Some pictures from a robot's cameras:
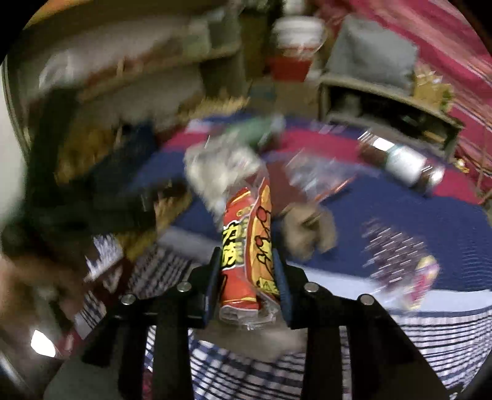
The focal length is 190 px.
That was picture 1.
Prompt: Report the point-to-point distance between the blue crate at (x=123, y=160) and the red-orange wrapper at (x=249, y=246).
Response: Around 51.8 centimeters.

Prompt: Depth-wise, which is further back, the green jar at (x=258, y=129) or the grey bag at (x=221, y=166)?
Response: The green jar.

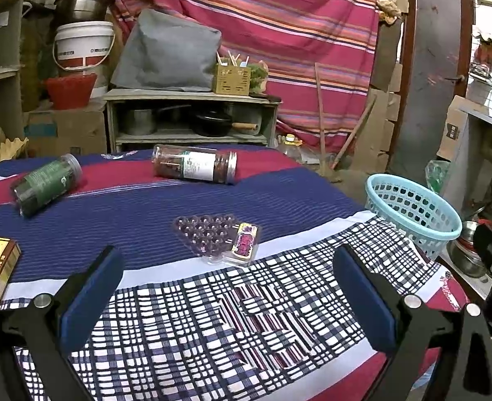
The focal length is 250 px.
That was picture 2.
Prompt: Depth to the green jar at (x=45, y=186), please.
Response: Around 29.4 centimeters.

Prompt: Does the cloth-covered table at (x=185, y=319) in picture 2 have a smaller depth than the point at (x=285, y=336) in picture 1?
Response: No.

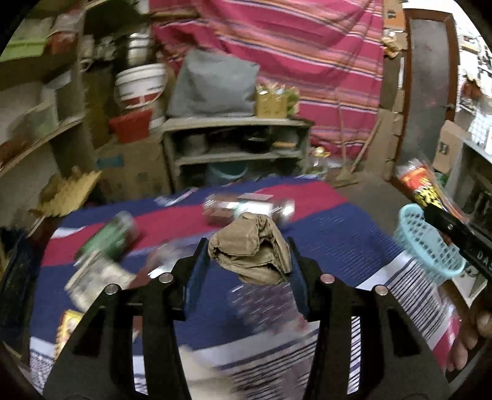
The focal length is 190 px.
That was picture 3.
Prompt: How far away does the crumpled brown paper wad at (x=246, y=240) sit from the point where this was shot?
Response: Around 9.9 centimeters.

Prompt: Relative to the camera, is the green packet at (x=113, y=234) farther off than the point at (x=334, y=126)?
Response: No.

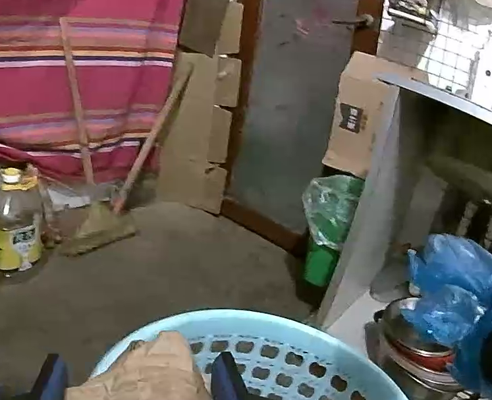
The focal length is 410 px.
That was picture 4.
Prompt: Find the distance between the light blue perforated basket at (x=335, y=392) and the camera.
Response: Around 33.1 centimeters.

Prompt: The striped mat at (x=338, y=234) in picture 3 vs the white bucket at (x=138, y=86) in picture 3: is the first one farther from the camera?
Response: No.

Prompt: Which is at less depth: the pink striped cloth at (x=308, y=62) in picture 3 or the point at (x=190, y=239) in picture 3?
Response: The point at (x=190, y=239) in picture 3.

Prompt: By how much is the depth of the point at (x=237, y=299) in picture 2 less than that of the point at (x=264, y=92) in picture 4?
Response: 139.1 centimeters.

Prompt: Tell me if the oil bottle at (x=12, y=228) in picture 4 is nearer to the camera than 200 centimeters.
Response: Yes.

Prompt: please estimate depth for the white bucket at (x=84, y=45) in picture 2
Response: Around 80.0 centimeters.

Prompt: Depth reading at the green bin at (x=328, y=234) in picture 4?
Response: Around 110.4 centimeters.

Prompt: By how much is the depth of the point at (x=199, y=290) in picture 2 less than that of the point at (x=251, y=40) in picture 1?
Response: 47.5 centimeters.

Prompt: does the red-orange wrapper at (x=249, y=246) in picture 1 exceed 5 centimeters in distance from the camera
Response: Yes.

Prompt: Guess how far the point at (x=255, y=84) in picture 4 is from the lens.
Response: Around 165.1 centimeters.

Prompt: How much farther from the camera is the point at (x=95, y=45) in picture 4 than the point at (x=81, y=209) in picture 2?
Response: 100.8 centimeters.

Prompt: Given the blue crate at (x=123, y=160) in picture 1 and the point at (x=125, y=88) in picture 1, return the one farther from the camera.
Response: The point at (x=125, y=88) in picture 1.

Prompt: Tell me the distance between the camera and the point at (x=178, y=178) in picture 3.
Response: Around 97.4 centimeters.

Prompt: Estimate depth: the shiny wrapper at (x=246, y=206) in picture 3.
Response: Around 31.7 centimeters.

